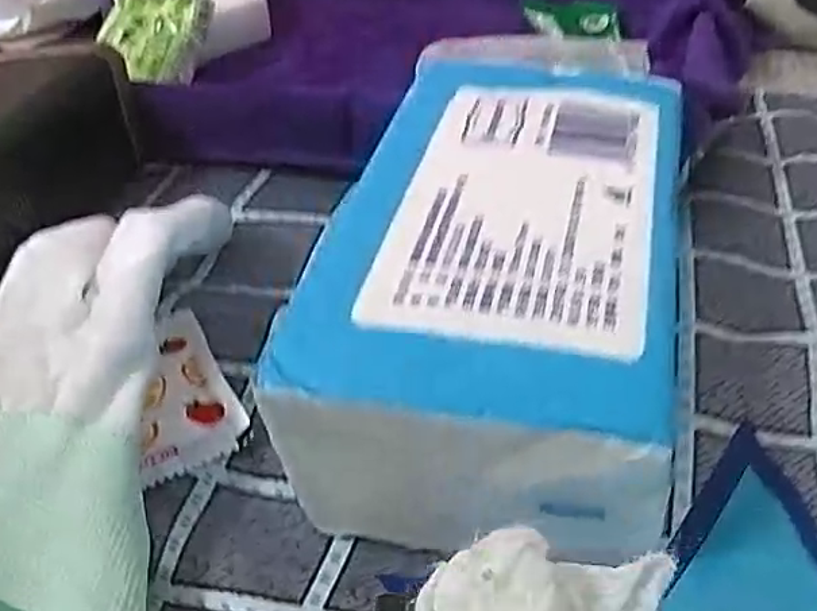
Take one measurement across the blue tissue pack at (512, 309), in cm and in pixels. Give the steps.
Actual size ≈ 8.7 cm
Opposite edges: (292, 295), (677, 321)
Size in the image = √((677 - 292)² + (321 - 295)²) = 386 px
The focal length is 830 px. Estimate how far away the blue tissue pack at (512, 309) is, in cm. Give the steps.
Distance from the camera = focal length × actual size / size in the image = 830 × 8.7 / 386 = 18.7 cm
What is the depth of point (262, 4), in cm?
39.3
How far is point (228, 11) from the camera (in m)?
0.39
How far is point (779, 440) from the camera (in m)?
0.23
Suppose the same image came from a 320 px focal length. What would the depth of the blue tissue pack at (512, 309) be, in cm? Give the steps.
Distance from the camera = focal length × actual size / size in the image = 320 × 8.7 / 386 = 7.2 cm
